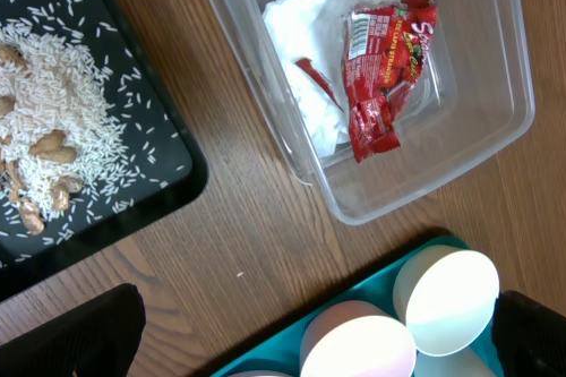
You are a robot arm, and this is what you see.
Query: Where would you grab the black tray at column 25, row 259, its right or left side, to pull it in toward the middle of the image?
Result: right
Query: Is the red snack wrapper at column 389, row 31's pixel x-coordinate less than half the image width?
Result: no
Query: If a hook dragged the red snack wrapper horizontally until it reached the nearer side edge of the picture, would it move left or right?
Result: right
